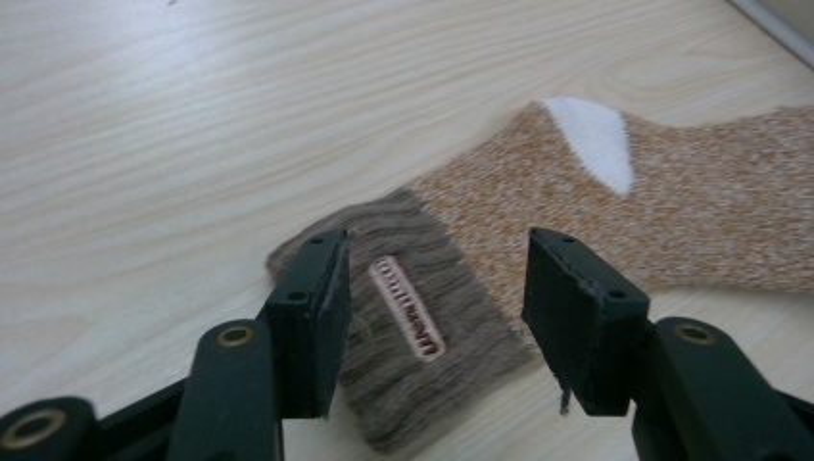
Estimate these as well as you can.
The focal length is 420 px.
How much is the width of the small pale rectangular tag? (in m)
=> roughly 0.012 m
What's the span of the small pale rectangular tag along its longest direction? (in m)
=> roughly 0.042 m
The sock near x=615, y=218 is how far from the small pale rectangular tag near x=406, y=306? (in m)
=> roughly 0.106 m
